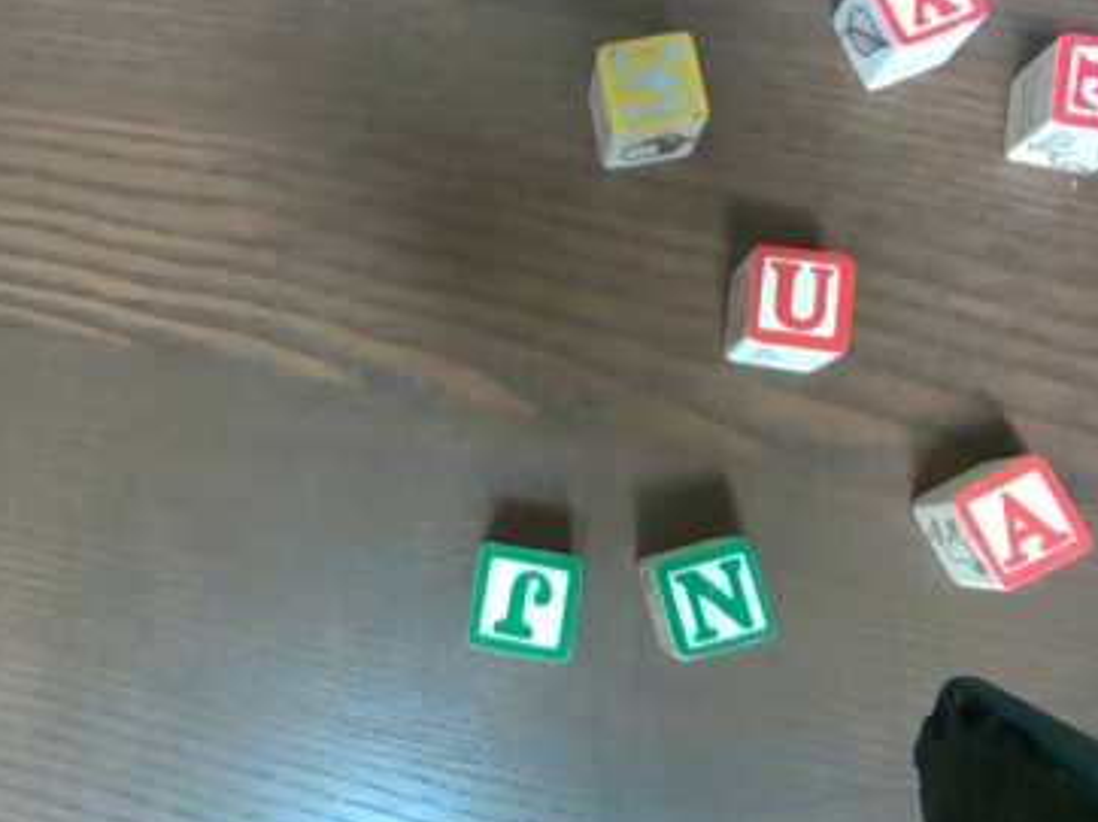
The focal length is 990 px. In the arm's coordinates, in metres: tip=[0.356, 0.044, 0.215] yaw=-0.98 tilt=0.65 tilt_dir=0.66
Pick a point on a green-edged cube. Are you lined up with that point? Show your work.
Green-edged cube: pixel (526, 605)
Where the gripper would land if lowered straight down: (458, 629)
Offset right in the picture ≈ 0.020 m
Offset up in the picture ≈ 0.008 m
Picture right, in the arm's axes = (cos(yaw), sin(yaw)) = (cos(-0.98), sin(-0.98)) = (0.557, -0.830)
Picture up, in the arm's axes = (-sin(yaw), cos(yaw)) = (0.830, 0.557)
Move = offset right × picture right + offset up × picture up = 0.020 × (0.557, -0.830) + 0.008 × (0.830, 0.557) = (0.018, -0.012) m
New position = tip + move = (0.356, 0.044) + (0.018, -0.012) = (0.374, 0.032) m
Length of the move = √(0.018² + (-0.012)²) = 0.022 m
Lined up (within 0.02 m)? 0.022 ≥ 0.02, so no
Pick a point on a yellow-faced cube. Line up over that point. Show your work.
Yellow-faced cube: pixel (647, 83)
Where the gripper would land if lowered straight down: (458, 629)
Offset right in the picture ≈ 0.060 m
Offset up in the picture ≈ 0.170 m
Picture right, in the arm's axes = (cos(yaw), sin(yaw)) = (cos(-0.98), sin(-0.98)) = (0.557, -0.830)
Picture up, in the arm's axes = (-sin(yaw), cos(yaw)) = (0.830, 0.557)
Move = offset right × picture right + offset up × picture up = 0.060 × (0.557, -0.830) + 0.170 × (0.830, 0.557) = (0.175, 0.045) m
New position = tip + move = (0.356, 0.044) + (0.175, 0.045) = (0.531, 0.089) m
Length of the move = √(0.175² + 0.045²) = 0.181 m
Lined up before moving (within 0.02 m)? 0.181 ≥ 0.02, so no
